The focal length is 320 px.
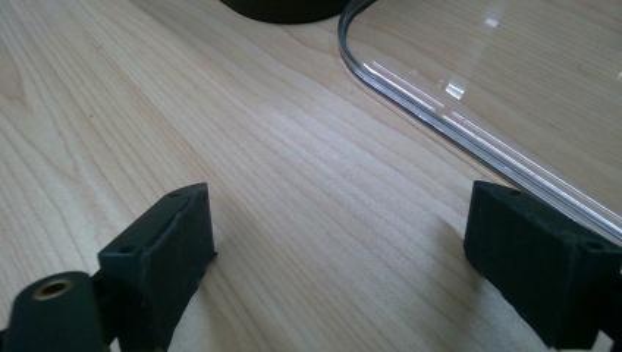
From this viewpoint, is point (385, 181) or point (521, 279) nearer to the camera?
point (521, 279)

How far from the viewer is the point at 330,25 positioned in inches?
6.01

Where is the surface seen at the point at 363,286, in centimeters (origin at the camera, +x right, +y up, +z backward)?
(1.6, -3.3, -9.5)

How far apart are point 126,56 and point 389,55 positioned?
118mm

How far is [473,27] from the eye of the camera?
152 mm

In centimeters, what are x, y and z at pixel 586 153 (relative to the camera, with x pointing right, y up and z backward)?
(10.2, 0.8, -11.7)

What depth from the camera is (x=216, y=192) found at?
11.1 centimetres

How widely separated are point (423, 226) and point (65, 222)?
0.118m

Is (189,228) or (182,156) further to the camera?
(182,156)

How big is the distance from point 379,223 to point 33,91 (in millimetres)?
151

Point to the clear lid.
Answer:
(470, 140)

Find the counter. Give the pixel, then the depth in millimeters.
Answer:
(279, 184), 112 millimeters

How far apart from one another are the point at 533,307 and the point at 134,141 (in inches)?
5.19

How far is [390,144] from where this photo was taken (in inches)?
4.71

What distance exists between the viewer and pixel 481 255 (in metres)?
0.080

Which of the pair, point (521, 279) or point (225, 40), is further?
point (225, 40)

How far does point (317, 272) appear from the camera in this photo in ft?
0.320

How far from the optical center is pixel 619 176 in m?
0.112

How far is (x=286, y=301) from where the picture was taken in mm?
93
